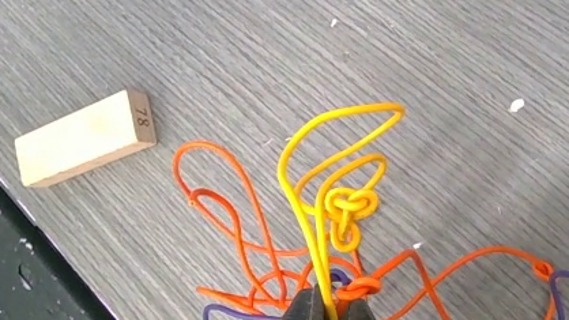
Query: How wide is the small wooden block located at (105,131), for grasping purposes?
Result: roughly 2.8 centimetres
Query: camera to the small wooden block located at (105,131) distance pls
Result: roughly 26.5 centimetres
